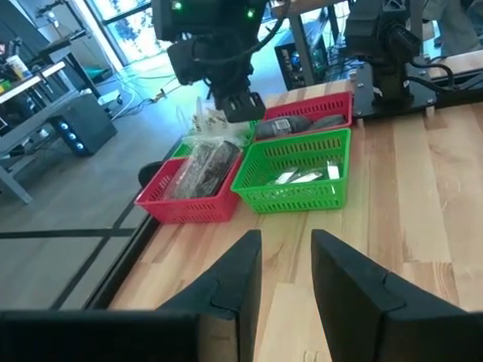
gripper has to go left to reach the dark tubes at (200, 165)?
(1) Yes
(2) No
1
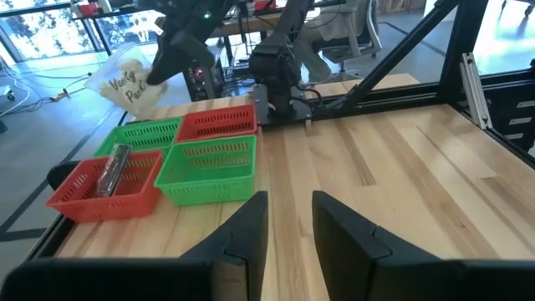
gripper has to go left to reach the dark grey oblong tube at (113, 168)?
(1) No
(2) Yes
2
